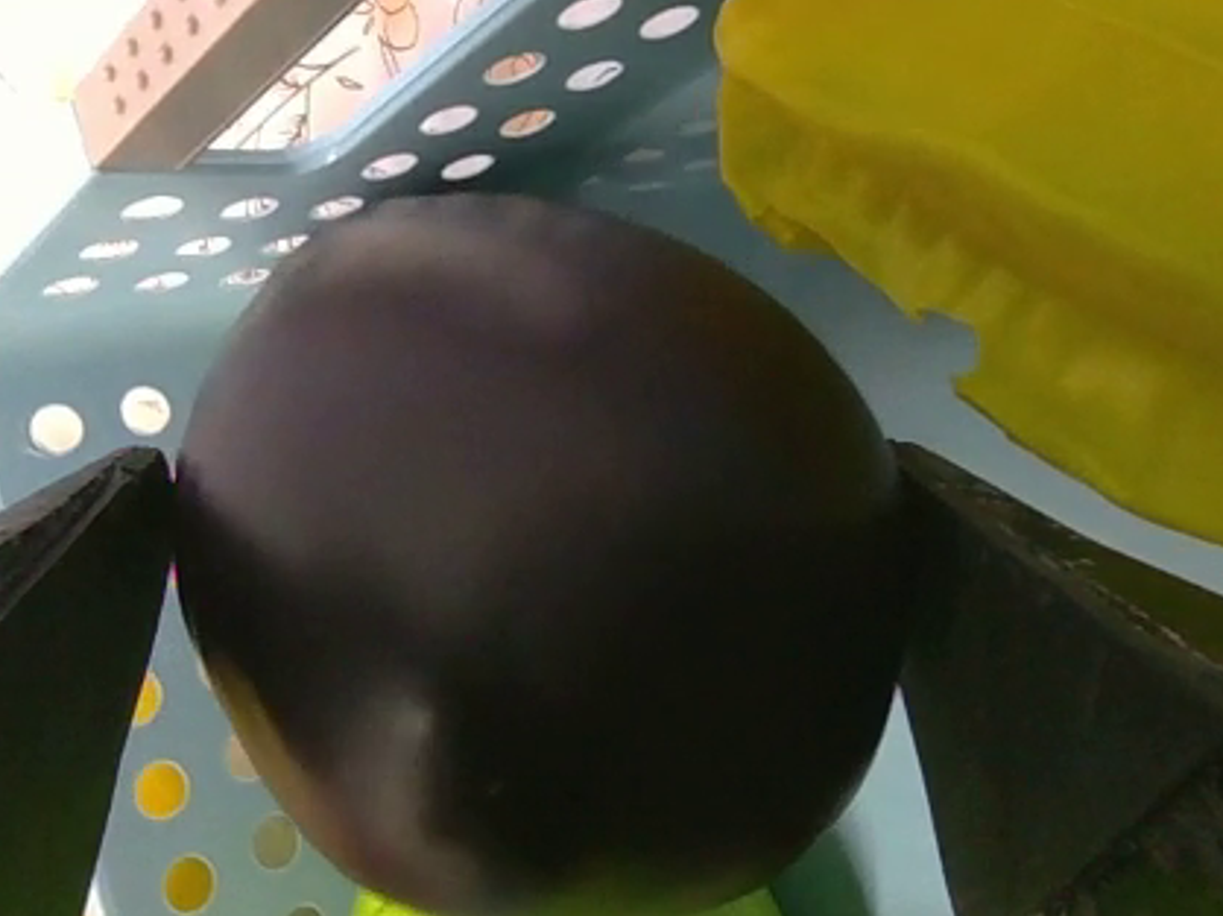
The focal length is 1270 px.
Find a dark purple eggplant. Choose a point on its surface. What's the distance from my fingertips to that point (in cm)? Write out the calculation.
Where the fingertips would meet: at (517, 477), depth ≈ 14.9 cm
Dark purple eggplant: at (551, 557), depth ≈ 10.2 cm
Forward = object depth - fingertip depth = 10.2 - 14.9 = -4.7 cm
Right of the fingertips ≈ 0.3 cm
Down from the fingertips ≈ 0.1 cm
Total distance = √(forward² + right² + down²) = √((-4.7)² + 0.3² + 0.1²) = 4.7 cm
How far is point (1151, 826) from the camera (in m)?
0.082
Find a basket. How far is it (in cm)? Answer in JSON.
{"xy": [542, 103], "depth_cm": 17.6}
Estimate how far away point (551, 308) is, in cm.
11.1
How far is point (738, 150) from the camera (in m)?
0.137
